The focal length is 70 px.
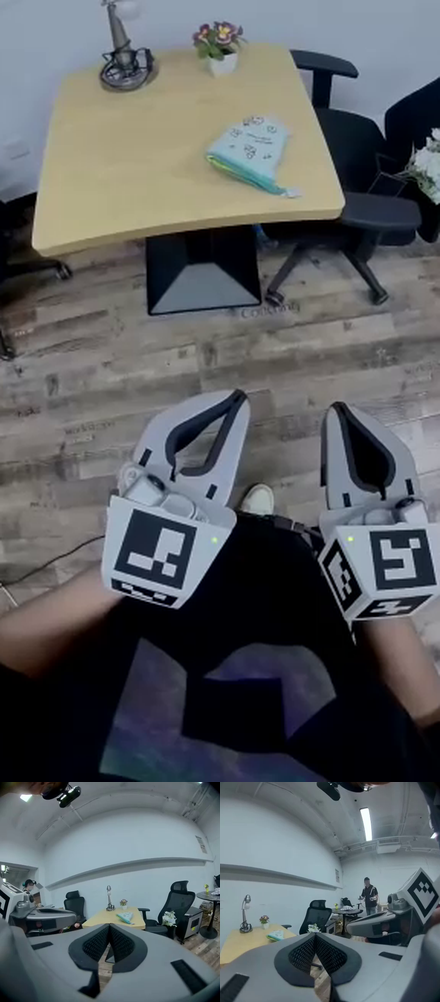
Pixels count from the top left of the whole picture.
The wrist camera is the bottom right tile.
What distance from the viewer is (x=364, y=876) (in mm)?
3170

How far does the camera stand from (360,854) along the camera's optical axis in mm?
3263

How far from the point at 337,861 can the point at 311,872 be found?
2.020 m

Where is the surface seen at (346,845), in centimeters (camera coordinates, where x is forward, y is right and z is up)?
(265.9, 72.7, 185.7)

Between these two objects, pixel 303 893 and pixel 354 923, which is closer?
pixel 354 923

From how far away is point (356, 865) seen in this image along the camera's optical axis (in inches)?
131.97

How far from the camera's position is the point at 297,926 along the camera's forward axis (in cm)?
125.2

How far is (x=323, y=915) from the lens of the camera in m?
1.053

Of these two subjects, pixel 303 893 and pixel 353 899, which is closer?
pixel 303 893

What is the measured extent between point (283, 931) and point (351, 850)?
3.438 m

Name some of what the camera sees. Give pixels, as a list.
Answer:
- person (368, 896)

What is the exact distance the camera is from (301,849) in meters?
1.364

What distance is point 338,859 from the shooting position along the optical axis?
3.365 metres

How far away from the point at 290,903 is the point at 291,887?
31.5 cm

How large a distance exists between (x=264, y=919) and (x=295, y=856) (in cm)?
122.6

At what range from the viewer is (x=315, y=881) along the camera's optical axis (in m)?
1.756

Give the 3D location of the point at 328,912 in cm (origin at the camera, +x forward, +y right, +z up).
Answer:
(104.1, -1.2, -30.6)

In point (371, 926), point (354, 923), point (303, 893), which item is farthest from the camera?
point (303, 893)
